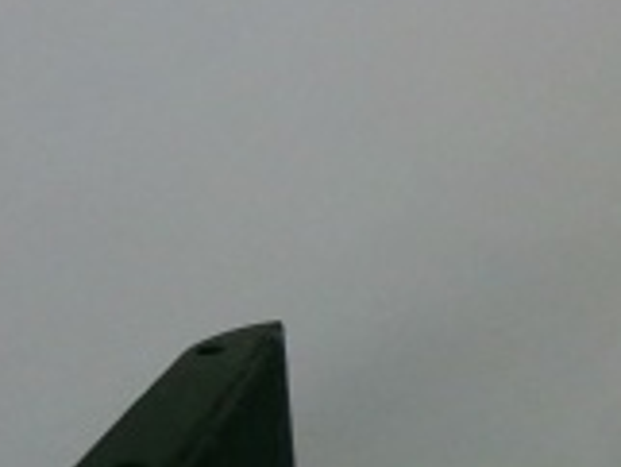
whether point (121, 337) is farther from the viewer than point (171, 82)
Write 1 for yes and 0 for no.
Answer:
0
whether point (534, 349) is farther from the viewer than point (148, 295)
Write 1 for yes and 0 for no.
Answer:
0
whether point (414, 430) is farther from the viewer than point (129, 272)
Write 1 for yes and 0 for no.
Answer:
0
Estimate depth: point (206, 152). Use centimetres. Digits only.
Answer:
23.0
I'd like to know the distance between point (121, 337) and point (206, 152). Use centimetres. Digits only.
Answer:
6.0
